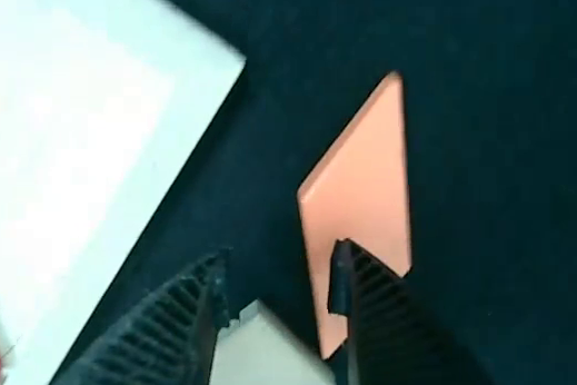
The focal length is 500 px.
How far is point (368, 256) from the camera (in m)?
0.12
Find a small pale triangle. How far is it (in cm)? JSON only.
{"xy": [267, 353], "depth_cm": 13.5}
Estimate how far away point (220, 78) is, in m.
0.12
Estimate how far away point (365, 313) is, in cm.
10.1
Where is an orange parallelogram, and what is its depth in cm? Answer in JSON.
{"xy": [360, 208], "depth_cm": 12.7}
